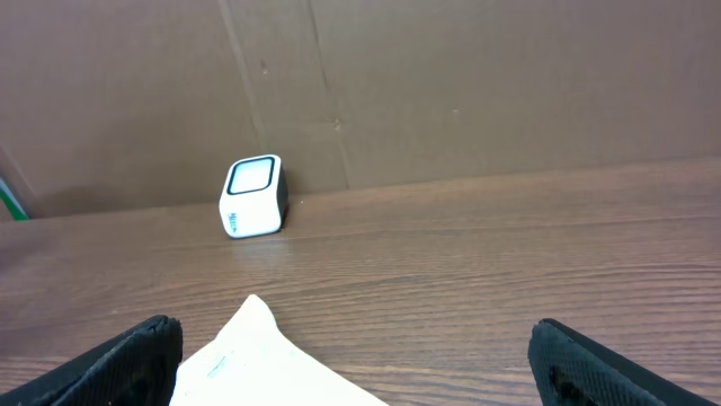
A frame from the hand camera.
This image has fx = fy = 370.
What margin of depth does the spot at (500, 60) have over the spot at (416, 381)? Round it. Estimated 24 cm.
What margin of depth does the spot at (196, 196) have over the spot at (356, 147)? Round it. Estimated 12 cm.
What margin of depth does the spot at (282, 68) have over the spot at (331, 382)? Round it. Estimated 32 cm.
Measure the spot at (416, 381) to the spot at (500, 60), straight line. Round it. My estimate is 46 cm.
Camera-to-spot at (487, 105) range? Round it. The spot at (487, 105) sits about 56 cm away.
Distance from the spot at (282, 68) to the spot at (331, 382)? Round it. Roughly 49 cm in a straight line.
